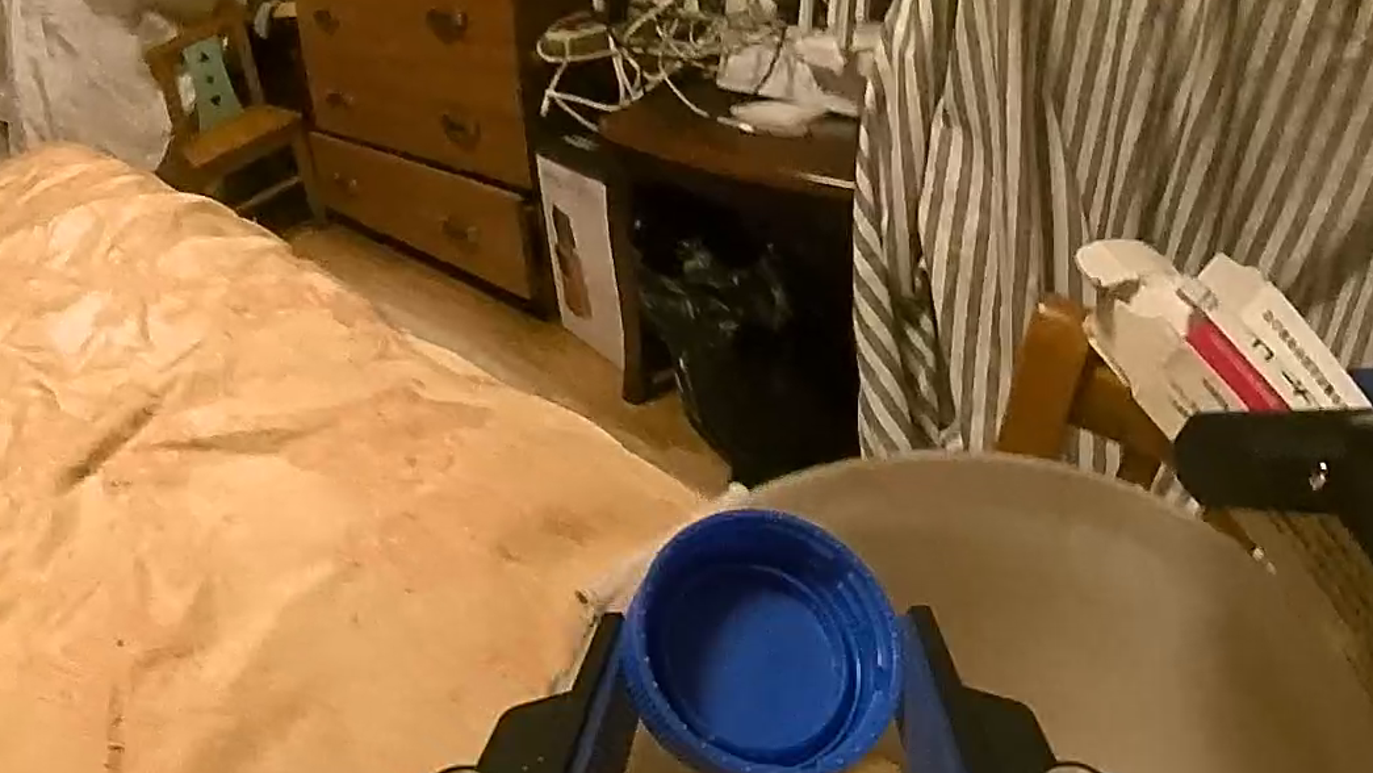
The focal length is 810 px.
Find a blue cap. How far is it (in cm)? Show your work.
Location: (758, 646)
Edge pixels: (642, 583), (888, 723)
Span in the image = √((888 − 642)² + (723 − 583)²) = 283 px
Physical span ≈ 4.0 cm
Depth = focal length × physical span / span in the image = 810 × 4.0 / 283 = 11.4 cm
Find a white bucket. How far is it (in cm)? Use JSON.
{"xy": [1159, 657], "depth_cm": 26.9}
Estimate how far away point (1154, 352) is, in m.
0.154
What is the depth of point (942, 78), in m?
0.637
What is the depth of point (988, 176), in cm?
61.4
